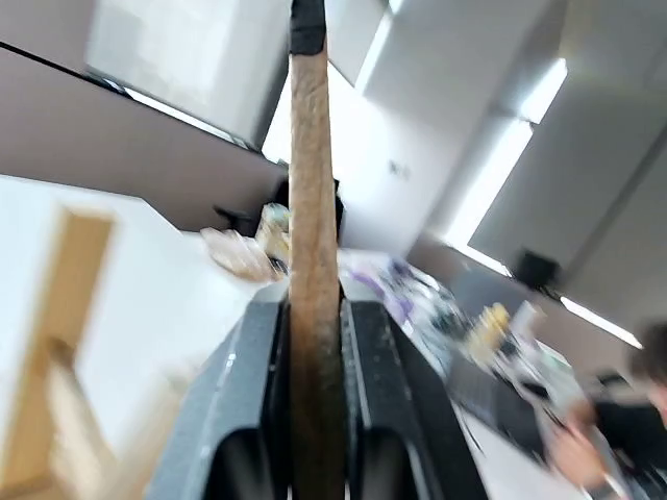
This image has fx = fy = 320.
Prompt: From the camera, how far is pixel 231,90 (centimeters)? Answer in a sentence.
Response: Pixel 231,90 lies at roughly 169.5 cm from the camera.

Prompt: From the camera, how far is pixel 313,320 (centimeters)? Answer in a sentence.
Response: Pixel 313,320 lies at roughly 7.8 cm from the camera.

Prompt: From the camera, how far is pixel 146,338 (centimeters)? Answer in a sentence.
Response: Pixel 146,338 lies at roughly 43.4 cm from the camera.

Prompt: From the camera, how far is pixel 198,414 (centimeters)? Answer in a sentence.
Response: Pixel 198,414 lies at roughly 5.8 cm from the camera.

